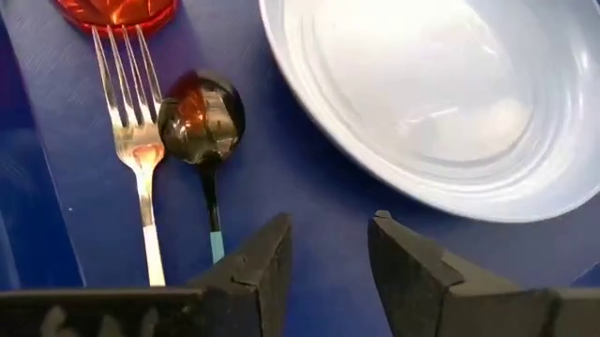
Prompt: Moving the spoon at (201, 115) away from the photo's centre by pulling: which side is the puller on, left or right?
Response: Left

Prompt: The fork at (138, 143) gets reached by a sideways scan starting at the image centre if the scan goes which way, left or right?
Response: Left

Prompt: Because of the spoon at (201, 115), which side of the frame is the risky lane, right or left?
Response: Left

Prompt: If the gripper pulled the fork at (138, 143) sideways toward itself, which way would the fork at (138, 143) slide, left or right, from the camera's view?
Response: Right

